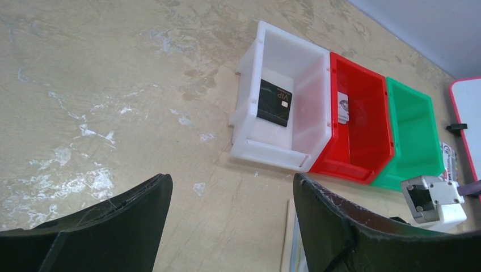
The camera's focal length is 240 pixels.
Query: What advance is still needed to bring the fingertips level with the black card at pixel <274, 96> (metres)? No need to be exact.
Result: 0.23m
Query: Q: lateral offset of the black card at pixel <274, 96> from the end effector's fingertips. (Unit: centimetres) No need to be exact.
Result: Right 6cm
